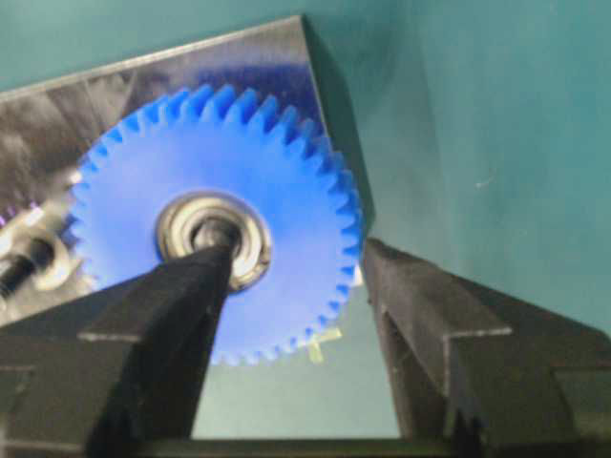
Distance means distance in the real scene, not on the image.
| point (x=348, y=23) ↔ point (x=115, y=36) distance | 8.7cm. |
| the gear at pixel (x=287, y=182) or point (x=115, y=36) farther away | Point (x=115, y=36). |
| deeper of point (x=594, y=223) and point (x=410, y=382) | Point (x=594, y=223). |
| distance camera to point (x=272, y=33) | 22.5cm. |
